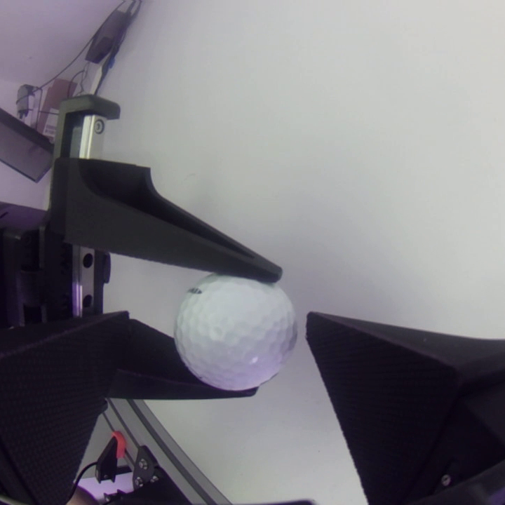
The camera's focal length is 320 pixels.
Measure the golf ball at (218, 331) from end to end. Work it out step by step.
True size ≈ 4.1 cm
Endpoints: (176, 324), (295, 344)
Size in pixels = sqrt((295 - 176)^2 + (344 - 324)^2) = 121 px
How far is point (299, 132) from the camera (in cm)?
26.5
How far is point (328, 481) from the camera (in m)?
0.18
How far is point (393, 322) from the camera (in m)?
0.18
